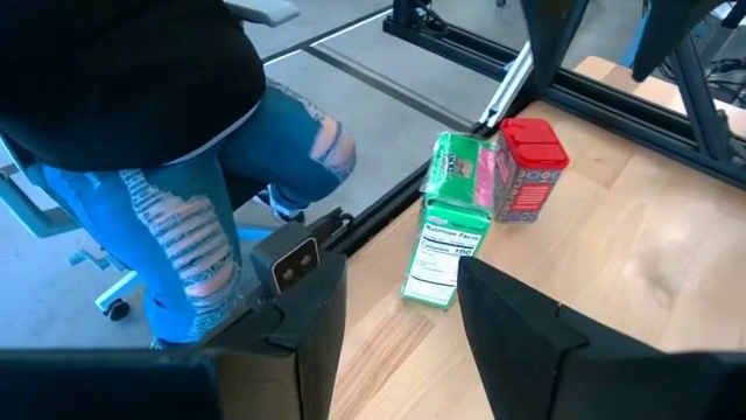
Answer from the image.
The Euclidean distance from the gripper fingertips to the small green cereal box located at (448, 233) is 13.5 cm.
